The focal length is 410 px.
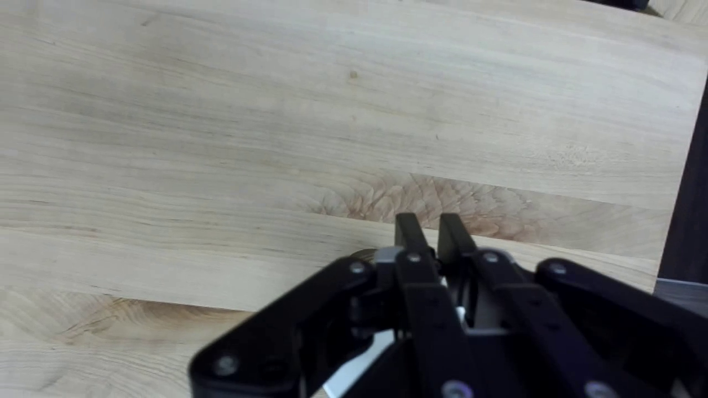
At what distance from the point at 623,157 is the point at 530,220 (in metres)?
0.093

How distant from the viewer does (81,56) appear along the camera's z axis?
285 mm

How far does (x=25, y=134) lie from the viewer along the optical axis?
0.289 metres

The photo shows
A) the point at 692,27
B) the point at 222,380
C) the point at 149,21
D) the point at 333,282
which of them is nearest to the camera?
the point at 222,380

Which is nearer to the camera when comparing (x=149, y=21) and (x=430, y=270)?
(x=430, y=270)

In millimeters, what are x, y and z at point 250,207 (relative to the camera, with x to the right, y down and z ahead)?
(-81, 6, 311)

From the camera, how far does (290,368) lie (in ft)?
0.278

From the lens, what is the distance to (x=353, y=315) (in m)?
0.119

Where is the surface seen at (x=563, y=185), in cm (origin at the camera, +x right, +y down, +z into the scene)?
(17.0, -1.2, 33.3)

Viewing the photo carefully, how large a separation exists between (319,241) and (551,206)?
0.193 meters

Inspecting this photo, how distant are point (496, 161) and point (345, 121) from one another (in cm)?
12.5

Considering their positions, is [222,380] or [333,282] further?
[333,282]

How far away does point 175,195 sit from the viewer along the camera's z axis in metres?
0.305

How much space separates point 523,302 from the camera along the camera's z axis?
0.097m

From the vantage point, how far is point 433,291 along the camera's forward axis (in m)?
0.102

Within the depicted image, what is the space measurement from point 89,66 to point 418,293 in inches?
11.81

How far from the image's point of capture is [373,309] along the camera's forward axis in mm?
121

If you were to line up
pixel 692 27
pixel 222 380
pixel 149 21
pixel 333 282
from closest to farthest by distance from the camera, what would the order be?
1. pixel 222 380
2. pixel 333 282
3. pixel 149 21
4. pixel 692 27

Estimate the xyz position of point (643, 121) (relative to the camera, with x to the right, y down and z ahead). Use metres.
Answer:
(0.234, -0.064, 0.333)

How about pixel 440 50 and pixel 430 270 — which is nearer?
pixel 430 270

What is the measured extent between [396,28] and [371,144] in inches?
3.47

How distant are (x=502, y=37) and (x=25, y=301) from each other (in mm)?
413

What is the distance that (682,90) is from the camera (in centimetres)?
33.2
